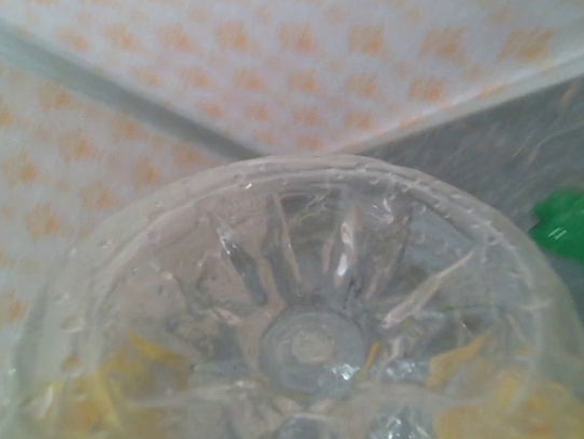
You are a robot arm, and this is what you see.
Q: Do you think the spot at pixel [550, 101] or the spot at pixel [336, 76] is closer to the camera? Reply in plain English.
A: That's the spot at pixel [550, 101].
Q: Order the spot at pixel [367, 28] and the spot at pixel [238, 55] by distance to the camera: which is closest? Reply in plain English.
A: The spot at pixel [367, 28] is closest.
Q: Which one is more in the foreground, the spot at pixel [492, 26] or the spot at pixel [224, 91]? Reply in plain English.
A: The spot at pixel [492, 26], by the look of it.
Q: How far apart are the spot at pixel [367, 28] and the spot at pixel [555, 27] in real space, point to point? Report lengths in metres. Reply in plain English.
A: That's roughly 0.208 m.
